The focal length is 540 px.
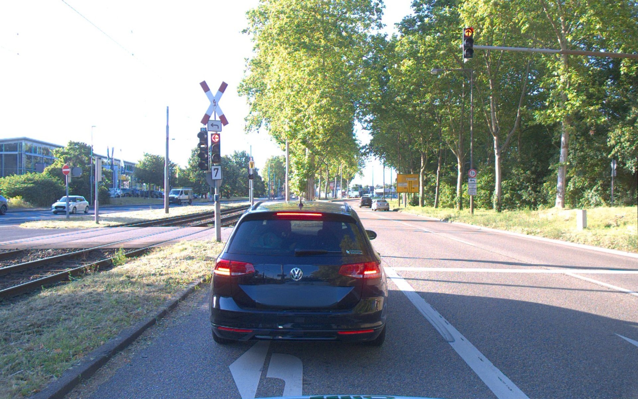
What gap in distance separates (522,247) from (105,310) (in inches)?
552

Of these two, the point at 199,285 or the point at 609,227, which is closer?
the point at 199,285

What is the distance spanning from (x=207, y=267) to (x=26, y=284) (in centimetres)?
326

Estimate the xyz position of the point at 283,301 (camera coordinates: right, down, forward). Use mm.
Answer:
(-351, 875, 4688)

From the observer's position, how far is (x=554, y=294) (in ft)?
28.9

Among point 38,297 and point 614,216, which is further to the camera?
point 614,216

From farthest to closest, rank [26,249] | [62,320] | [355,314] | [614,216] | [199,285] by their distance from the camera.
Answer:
[614,216], [26,249], [199,285], [62,320], [355,314]

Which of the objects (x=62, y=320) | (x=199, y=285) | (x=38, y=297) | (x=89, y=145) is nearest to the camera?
(x=62, y=320)

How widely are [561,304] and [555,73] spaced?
2589cm

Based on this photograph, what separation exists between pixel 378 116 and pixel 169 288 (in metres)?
63.3

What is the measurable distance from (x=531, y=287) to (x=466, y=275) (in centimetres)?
171

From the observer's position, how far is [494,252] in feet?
50.7

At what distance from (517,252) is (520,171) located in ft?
125

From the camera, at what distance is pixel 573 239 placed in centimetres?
1946

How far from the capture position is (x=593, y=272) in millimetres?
11569

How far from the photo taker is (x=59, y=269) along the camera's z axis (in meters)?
12.2

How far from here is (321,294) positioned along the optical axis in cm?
470

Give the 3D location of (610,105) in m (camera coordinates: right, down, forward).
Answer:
(18.60, -5.62, 34.88)

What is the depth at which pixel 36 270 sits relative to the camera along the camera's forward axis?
11744mm

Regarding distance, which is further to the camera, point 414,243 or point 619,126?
point 619,126

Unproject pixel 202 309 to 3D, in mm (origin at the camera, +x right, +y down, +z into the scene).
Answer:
(-1646, 1455, 7271)

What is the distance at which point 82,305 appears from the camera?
6.87 m

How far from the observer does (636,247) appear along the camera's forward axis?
15683 mm
